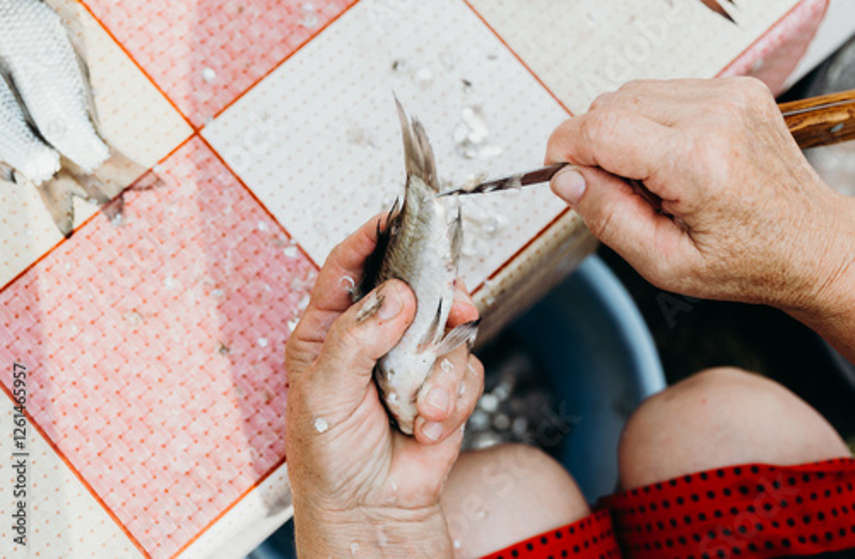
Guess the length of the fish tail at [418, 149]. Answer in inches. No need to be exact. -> around 2 inches
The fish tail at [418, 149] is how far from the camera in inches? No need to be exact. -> around 15 inches
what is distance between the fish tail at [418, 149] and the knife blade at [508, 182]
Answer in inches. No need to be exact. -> around 2 inches
